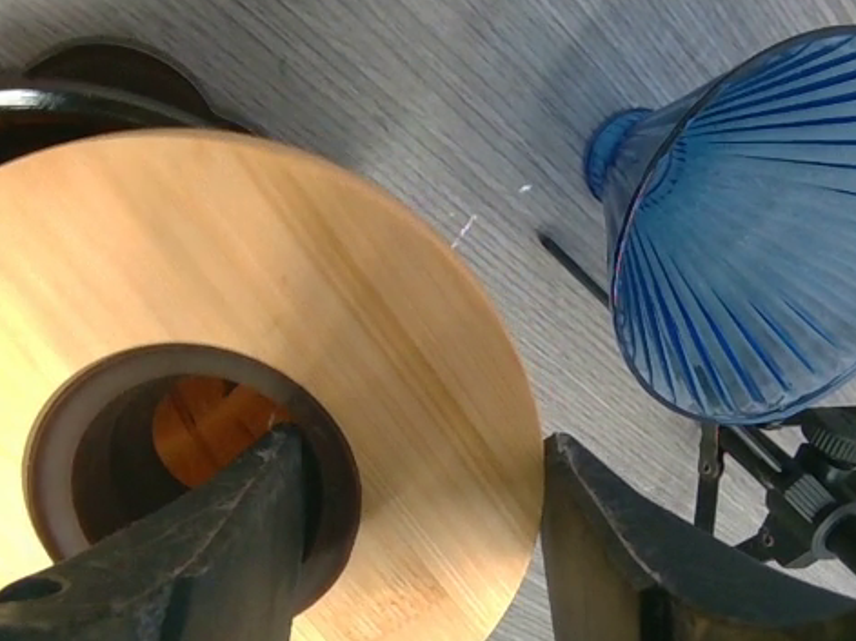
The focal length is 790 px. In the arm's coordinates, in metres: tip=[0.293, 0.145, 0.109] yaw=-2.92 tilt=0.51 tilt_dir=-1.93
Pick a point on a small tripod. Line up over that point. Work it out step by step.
Small tripod: at (824, 485)
Spot straight below the gripper: (421, 444)
Gap right in the image ≈ 0.140 m
Gap up in the image ≈ -0.064 m
Image right, in the arm's axes = (cos(yaw), sin(yaw)) = (cos(-2.92), sin(-2.92)) = (-0.976, -0.220)
Image up, in the arm's axes = (-sin(yaw), cos(yaw)) = (0.220, -0.976)
Move = gap right × image right + gap up × image up = 0.140 × (-0.976, -0.220) + (-0.064) × (0.220, -0.976) = (-0.151, 0.032) m
Target = tip + move = (0.293, 0.145) + (-0.151, 0.032) = (0.142, 0.177) m
Length of the move = √((-0.151)² + 0.032²) = 0.154 m
Lined up already (within 0.02 m)? 0.154 ≥ 0.02, so no
